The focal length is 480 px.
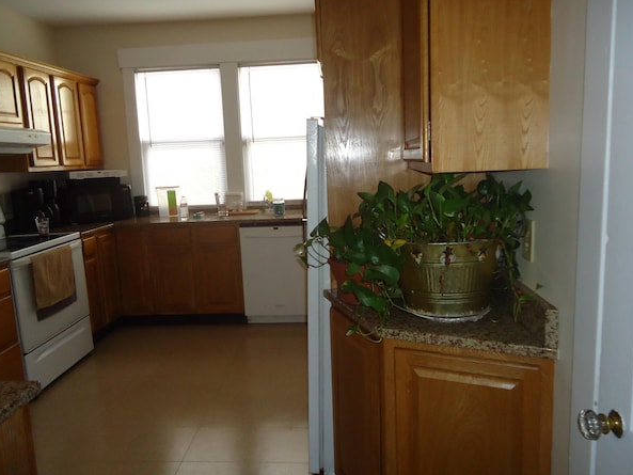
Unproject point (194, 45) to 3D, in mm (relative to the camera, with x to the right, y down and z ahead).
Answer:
(-1083, -1709, 4243)

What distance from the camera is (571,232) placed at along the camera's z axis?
115 centimetres

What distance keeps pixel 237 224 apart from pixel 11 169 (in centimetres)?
168

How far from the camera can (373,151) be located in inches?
72.6

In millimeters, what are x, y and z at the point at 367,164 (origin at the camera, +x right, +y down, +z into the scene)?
(198, -281, 1857)

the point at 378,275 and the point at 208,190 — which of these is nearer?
the point at 378,275

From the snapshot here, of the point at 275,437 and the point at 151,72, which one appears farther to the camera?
the point at 151,72

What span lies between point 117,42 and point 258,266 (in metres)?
2.43

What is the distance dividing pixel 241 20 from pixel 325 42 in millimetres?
2781

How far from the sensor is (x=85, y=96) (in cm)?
415

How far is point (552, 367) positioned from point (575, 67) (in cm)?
75

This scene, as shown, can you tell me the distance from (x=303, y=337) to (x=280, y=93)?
7.13 feet

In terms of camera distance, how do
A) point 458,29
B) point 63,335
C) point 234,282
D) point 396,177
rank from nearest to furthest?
point 458,29
point 396,177
point 63,335
point 234,282

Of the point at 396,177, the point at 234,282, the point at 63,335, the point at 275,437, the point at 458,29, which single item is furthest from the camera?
the point at 234,282

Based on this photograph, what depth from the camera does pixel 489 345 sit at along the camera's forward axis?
4.27ft

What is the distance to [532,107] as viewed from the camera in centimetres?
130

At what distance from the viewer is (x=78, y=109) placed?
13.2ft

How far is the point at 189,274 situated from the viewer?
403 centimetres

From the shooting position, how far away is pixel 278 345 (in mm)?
3609

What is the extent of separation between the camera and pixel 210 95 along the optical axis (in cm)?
435

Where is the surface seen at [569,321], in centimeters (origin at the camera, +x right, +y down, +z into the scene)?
(62, 21, 117)

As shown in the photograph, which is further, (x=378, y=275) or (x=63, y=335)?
(x=63, y=335)

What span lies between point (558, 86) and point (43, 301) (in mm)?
2938
